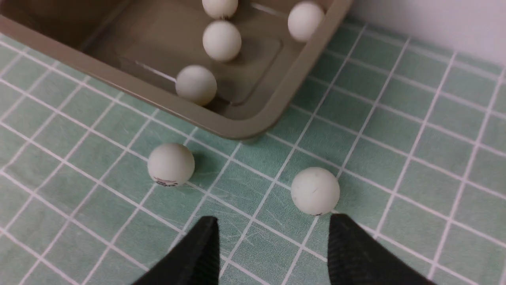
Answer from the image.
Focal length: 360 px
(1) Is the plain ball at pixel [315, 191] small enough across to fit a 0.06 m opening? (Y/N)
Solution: Y.
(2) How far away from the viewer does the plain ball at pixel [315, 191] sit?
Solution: Its depth is about 10.1 in.
